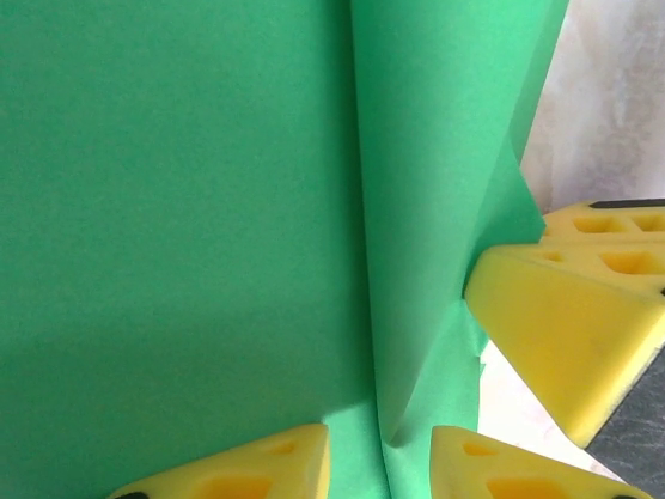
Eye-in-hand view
which direction should the robot hand go, and how much, to face the green paper @ column 200, row 259 straight on
(1) 0.9 in left / 1.8 in up (2) 0.9 in left / 1.8 in down (3) 0.9 in right / 1.8 in down (4) 0.9 in right / 1.8 in up
-> 1
